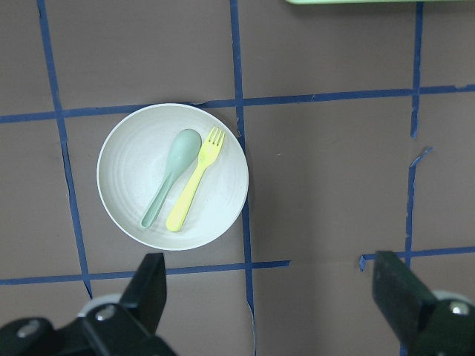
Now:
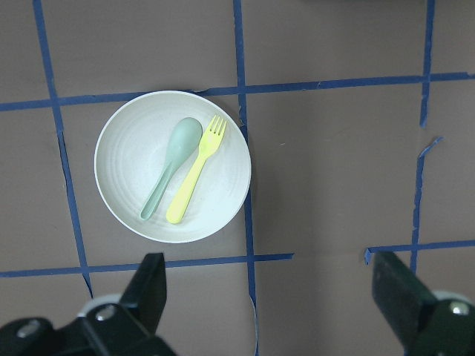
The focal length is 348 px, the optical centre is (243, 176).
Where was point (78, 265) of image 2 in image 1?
[79, 272]
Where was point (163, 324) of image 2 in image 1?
[163, 328]
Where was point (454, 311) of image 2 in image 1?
on the gripper
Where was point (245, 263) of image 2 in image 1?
[243, 270]
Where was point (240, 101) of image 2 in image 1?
[238, 114]
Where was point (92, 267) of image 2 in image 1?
[93, 274]
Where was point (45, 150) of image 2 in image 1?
[49, 160]
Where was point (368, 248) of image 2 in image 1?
[363, 255]
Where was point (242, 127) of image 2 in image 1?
[240, 138]
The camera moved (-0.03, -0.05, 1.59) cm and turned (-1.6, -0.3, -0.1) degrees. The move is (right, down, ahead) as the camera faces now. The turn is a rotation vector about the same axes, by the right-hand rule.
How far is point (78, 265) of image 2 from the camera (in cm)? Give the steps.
Same point in image 1: (79, 272)
Lens distortion: small
With the camera's turn undone = (79, 272) rotated by (1.6, 0.3, 0.1) degrees = (82, 261)
Shift in x = 82 - 78 = 4 px, too small to triangulate
Depth by eye ~ 50.0 cm
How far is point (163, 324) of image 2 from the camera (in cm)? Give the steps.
Same point in image 1: (163, 328)
Lens distortion: small
With the camera's turn undone = (163, 328) rotated by (1.6, 0.3, 0.1) degrees = (166, 316)
Shift in y = 316 - 324 = -8 px, too small to triangulate
Depth by eye ~ 52.6 cm
